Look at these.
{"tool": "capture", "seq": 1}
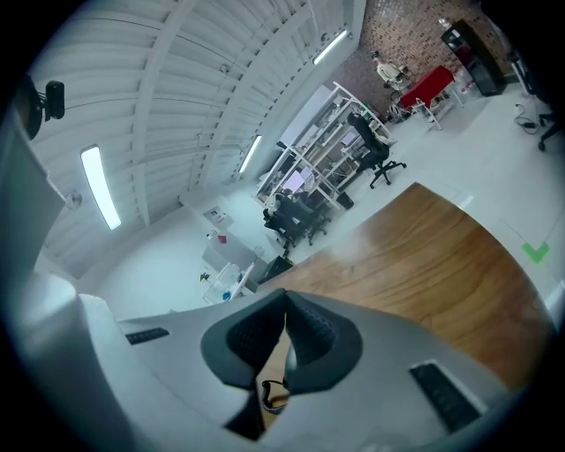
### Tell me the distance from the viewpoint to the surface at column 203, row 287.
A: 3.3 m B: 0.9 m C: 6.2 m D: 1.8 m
D

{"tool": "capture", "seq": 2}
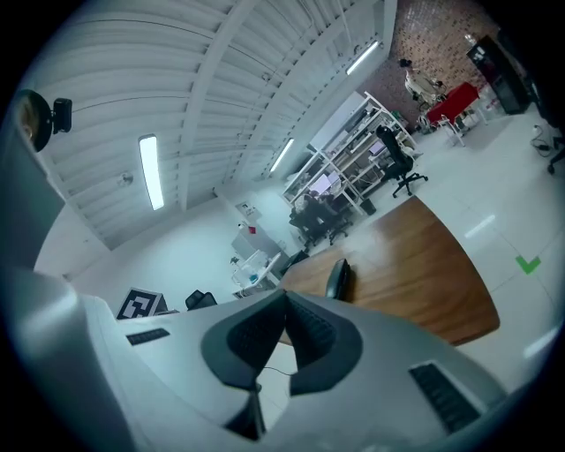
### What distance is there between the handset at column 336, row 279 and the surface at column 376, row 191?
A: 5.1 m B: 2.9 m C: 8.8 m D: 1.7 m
B

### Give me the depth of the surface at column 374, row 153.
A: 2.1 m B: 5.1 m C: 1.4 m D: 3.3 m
A

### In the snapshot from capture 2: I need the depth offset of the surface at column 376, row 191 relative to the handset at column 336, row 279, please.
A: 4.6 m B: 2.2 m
B

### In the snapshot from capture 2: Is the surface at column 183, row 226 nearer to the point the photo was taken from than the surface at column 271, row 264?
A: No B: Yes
A

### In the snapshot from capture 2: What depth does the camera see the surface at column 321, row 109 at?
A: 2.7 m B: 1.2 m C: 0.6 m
A

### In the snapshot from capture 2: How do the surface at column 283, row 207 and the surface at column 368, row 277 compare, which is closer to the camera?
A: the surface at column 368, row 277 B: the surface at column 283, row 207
A

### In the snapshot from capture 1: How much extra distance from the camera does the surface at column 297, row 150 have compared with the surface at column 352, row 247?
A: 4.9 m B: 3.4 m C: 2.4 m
C

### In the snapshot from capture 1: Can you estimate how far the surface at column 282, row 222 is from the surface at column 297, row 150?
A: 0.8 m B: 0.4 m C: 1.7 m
C

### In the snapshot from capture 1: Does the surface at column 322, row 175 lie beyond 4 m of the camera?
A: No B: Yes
A

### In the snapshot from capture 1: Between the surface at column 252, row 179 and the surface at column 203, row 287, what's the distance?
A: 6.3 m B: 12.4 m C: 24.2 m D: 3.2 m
D

